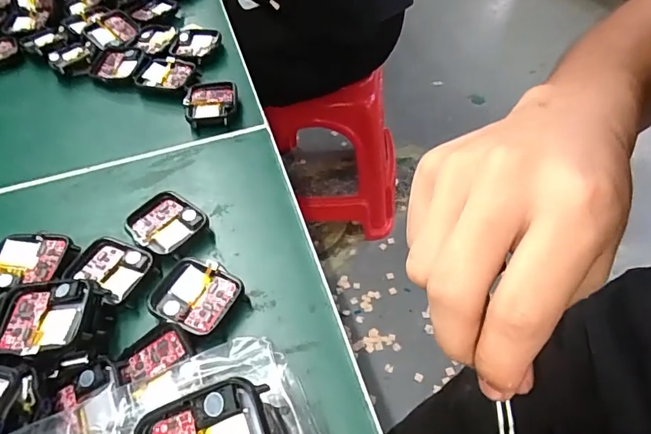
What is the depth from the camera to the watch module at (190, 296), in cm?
24.5
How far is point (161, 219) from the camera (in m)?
0.27
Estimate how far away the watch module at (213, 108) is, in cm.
34.5
